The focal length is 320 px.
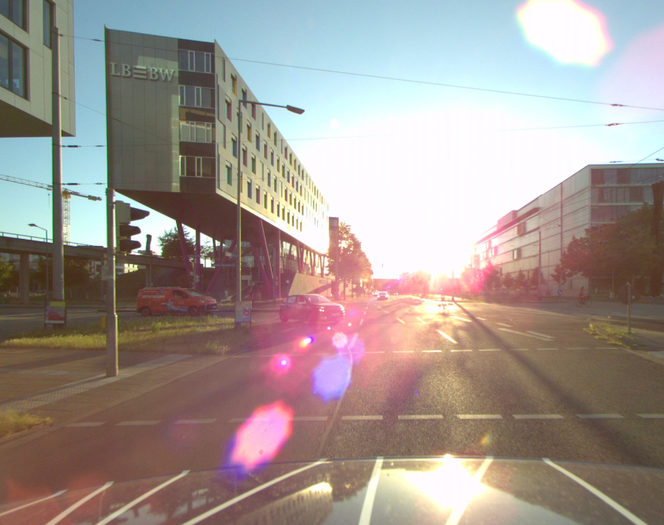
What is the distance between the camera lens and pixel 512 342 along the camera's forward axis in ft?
27.8

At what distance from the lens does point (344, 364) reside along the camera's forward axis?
7.18 m

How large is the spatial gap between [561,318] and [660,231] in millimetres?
48984

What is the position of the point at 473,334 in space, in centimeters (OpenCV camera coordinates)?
(491, 247, 1044)

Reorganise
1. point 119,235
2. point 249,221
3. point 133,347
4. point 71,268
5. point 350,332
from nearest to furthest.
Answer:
point 119,235, point 133,347, point 350,332, point 249,221, point 71,268

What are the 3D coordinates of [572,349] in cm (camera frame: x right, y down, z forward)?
(613, 218, 725)

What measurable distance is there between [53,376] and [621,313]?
954 inches

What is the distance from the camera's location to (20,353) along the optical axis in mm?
9575

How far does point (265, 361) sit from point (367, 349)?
2669 mm

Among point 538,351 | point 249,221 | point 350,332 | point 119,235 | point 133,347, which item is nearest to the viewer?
point 119,235

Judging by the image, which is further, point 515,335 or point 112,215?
point 515,335

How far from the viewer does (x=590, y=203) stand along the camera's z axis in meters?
58.3

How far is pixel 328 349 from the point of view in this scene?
9089 millimetres

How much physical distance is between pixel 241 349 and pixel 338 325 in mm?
6574

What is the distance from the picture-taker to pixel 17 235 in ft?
134

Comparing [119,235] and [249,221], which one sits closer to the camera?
[119,235]

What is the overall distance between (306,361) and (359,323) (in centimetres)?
836

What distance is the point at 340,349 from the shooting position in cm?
920

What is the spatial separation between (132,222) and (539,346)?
9563 millimetres

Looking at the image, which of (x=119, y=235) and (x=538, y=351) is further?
(x=538, y=351)

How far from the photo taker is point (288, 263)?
226 feet

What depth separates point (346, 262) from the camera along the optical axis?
2100 inches

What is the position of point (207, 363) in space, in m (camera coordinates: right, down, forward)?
(-2.94, 2.47, 8.15)
